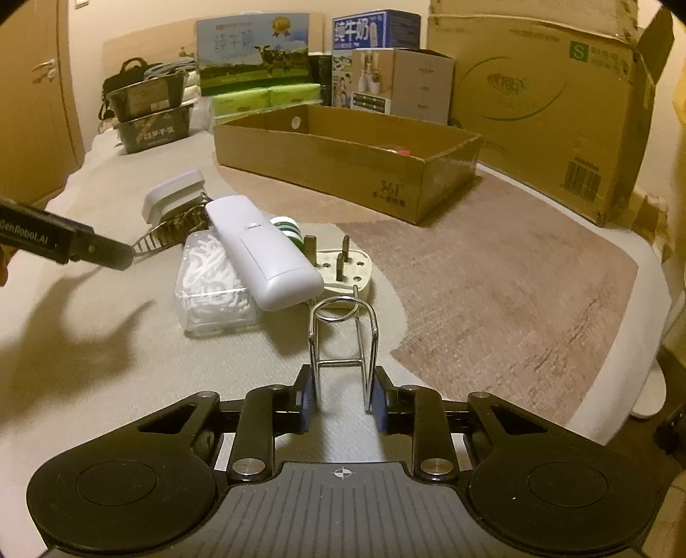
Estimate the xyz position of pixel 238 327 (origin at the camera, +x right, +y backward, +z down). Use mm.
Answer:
(-68, -200, 20)

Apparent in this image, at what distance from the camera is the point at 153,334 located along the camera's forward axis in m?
0.192

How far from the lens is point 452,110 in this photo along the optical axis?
494 millimetres

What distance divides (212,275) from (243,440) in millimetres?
158

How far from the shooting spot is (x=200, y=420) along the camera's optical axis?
71 mm

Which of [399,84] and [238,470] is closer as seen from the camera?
[238,470]

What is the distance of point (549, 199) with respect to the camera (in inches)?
15.57

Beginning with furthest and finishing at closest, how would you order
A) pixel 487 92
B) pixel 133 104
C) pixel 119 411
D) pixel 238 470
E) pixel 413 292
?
pixel 133 104
pixel 487 92
pixel 413 292
pixel 119 411
pixel 238 470

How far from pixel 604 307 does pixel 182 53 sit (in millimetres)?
1889

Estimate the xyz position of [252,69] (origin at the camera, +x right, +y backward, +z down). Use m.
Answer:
(-0.214, -0.600, -0.541)

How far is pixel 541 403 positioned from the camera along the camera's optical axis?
6.12 inches

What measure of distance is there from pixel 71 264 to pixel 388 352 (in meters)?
0.332

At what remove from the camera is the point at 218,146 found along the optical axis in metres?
0.425

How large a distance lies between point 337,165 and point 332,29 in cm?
59.1

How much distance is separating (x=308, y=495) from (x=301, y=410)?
1.61 inches

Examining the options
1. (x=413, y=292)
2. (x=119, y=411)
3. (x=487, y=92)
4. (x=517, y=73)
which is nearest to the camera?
(x=119, y=411)

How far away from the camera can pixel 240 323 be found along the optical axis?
0.642 feet

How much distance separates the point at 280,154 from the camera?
0.358 meters

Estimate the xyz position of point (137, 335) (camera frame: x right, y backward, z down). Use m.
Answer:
(-0.143, -0.189, 0.027)

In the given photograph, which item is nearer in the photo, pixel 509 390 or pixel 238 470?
pixel 238 470

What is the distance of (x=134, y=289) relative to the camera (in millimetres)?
226

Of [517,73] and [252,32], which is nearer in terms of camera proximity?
[517,73]

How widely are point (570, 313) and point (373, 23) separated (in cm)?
64.9
